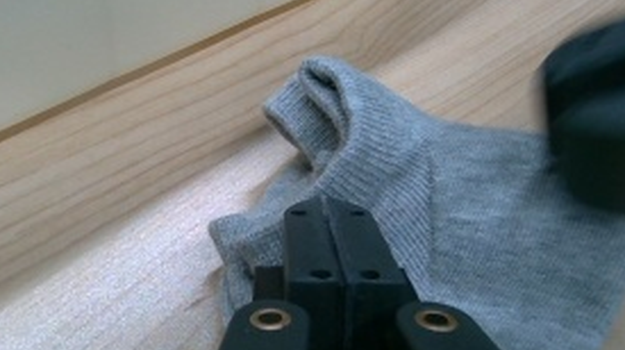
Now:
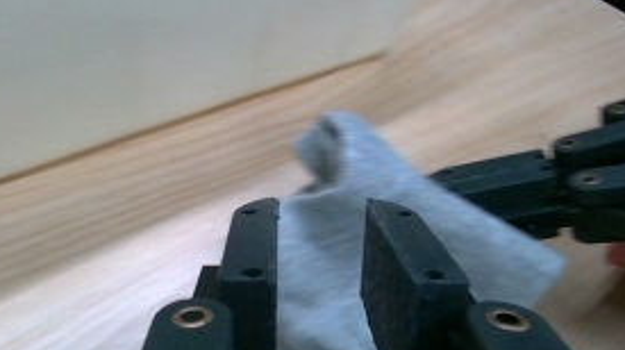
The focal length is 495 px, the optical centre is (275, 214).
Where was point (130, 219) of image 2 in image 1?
[123, 195]
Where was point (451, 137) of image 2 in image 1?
[507, 50]
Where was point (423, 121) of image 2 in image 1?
[471, 33]
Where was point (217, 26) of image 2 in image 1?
out of view
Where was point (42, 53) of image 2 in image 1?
out of view
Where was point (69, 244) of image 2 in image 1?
[46, 238]
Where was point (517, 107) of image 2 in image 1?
[578, 6]
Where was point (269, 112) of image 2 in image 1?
[282, 37]
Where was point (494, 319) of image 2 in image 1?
on the gripper
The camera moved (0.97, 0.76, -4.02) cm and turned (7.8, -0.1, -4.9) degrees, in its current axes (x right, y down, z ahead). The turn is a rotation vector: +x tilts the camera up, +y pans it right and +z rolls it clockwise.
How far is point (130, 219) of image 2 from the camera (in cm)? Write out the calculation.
Match in image 1: (123, 195)
Lens distortion: small
Without the rotation = (123, 195) rotated by (-7.8, 0.1, 4.9) degrees = (123, 250)
Parallax in y = 250 − 219 = 31 px
Pixels from centre = 250 − 214 = 36 px
Depth = (focal length × move down − pixels from centre × move ahead) ÷ parallax = (495 × 0.76 − 36 × (-4.02)) ÷ 31 = (376.2 − (-144.72)) ÷ 31 = 520.92 ÷ 31 = 16.8 cm
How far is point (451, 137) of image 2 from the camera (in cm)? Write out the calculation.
Match in image 1: (507, 50)
Lens distortion: small
Without the rotation = (507, 50) rotated by (-7.8, 0.1, 4.9) degrees = (511, 141)
Parallax in x = 511 − 451 = 60 px
Pixels from centre = 511 − 275 = 236 px
Depth = (focal length × move right − pixels from centre × move ahead) ÷ parallax = (495 × 0.97 − 236 × (-4.02)) ÷ 60 = (480.15 − (-948.72)) ÷ 60 = 1428.87 ÷ 60 = 23.8 cm
